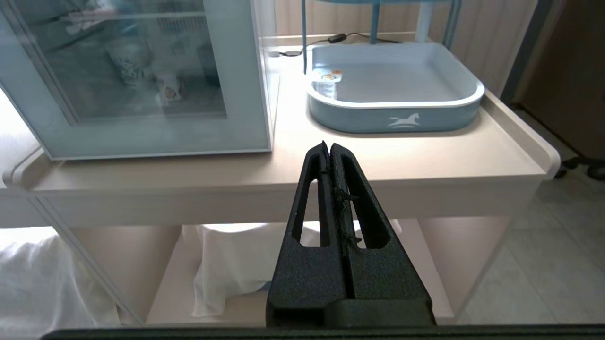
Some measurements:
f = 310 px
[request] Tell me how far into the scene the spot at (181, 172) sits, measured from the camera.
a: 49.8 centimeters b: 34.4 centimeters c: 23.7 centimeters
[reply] a
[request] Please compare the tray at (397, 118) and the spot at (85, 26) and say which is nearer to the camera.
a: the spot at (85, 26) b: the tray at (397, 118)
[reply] a
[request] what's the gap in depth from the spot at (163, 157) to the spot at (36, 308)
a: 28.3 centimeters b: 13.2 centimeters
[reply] a
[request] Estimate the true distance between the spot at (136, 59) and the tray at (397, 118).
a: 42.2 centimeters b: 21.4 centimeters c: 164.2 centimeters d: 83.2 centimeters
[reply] a
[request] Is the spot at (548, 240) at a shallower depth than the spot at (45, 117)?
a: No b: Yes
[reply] a
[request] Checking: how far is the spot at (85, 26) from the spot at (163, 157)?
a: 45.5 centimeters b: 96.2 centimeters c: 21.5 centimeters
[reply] c
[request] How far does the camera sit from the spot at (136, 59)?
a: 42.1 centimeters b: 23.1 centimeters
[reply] a
